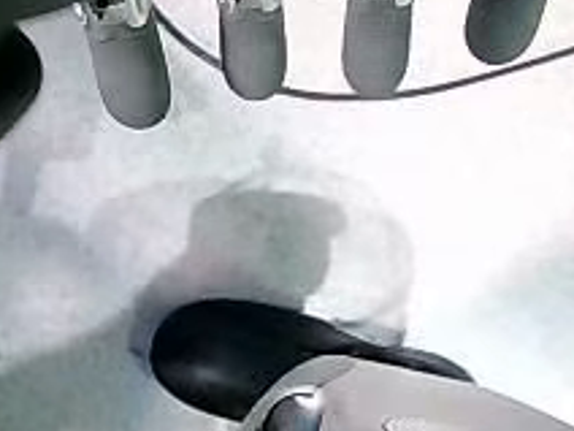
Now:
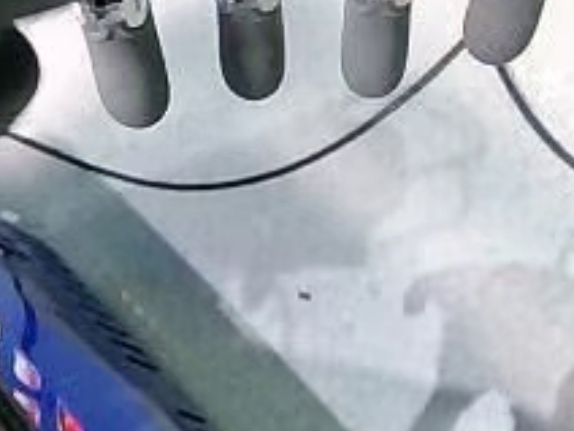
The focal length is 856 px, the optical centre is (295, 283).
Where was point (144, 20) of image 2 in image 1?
on the gripper
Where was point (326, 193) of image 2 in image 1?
out of view
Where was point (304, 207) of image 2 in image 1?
out of view
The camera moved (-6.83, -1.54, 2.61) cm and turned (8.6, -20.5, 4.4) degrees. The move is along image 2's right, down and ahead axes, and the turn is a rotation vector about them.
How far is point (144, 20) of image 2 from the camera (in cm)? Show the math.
Same point in image 1: it moves with the camera, so can't triangulate
Depth ≈ 15.0 cm
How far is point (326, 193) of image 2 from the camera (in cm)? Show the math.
Same point in image 1: out of view, so can't triangulate
Depth ≈ 57.1 cm
